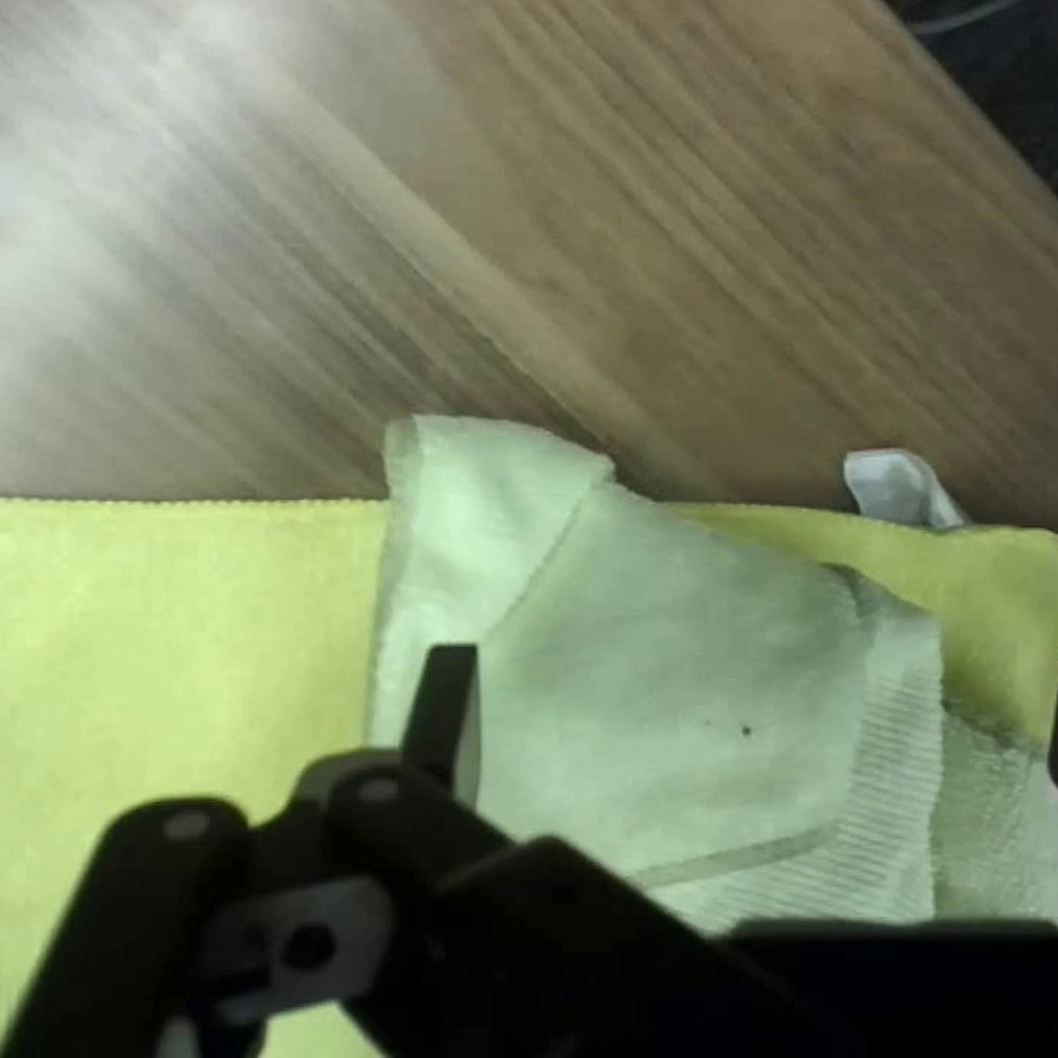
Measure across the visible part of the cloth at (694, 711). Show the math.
Real span ~ 12.5 cm
Edges: (382, 568), (929, 819)
Span in pixels = sqrt((929 - 382)**2 + (819 - 568)**2) = 602 px
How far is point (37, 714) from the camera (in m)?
0.223
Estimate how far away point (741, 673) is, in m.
0.201
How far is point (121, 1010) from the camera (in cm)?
8.3
